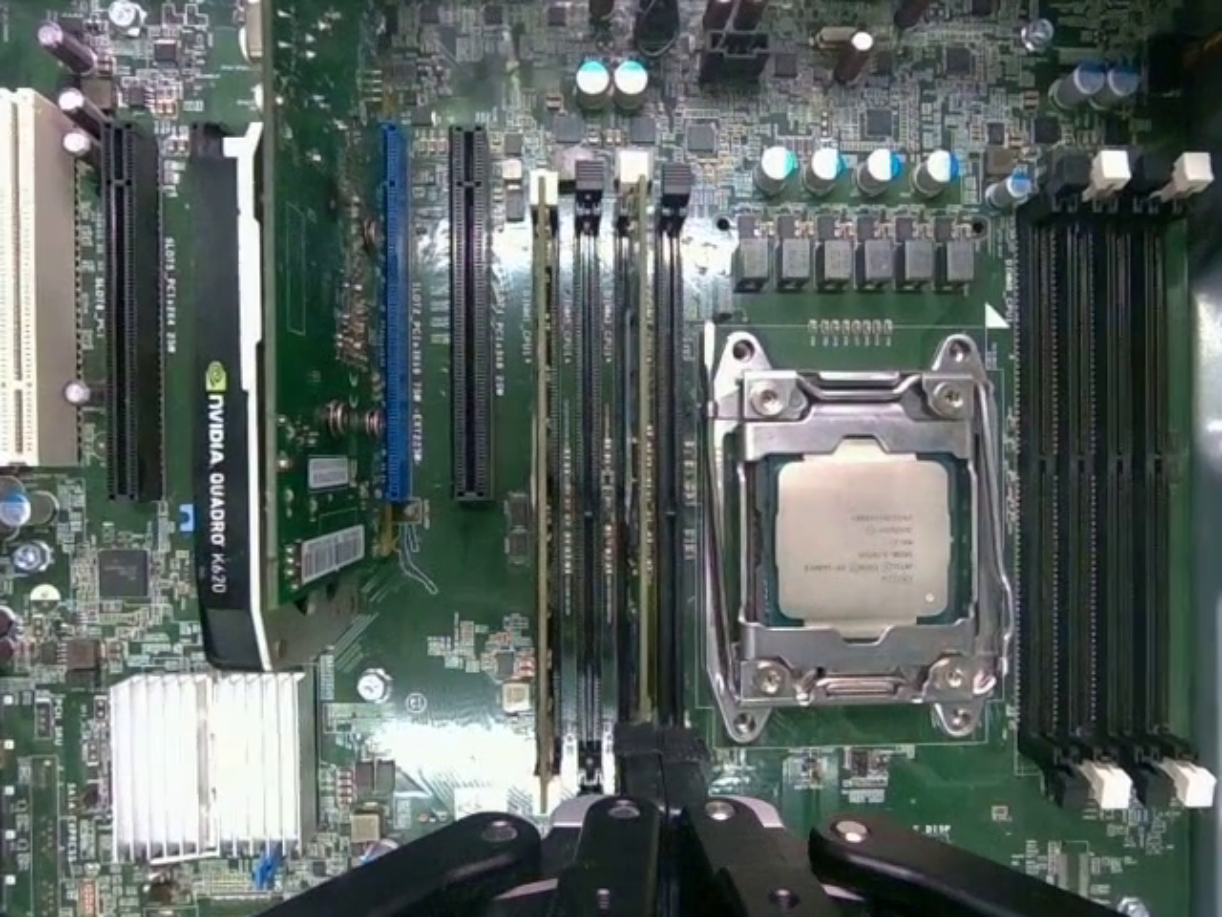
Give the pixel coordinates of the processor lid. (865, 543)
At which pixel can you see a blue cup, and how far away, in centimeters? I don't see a blue cup.
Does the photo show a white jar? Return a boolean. False
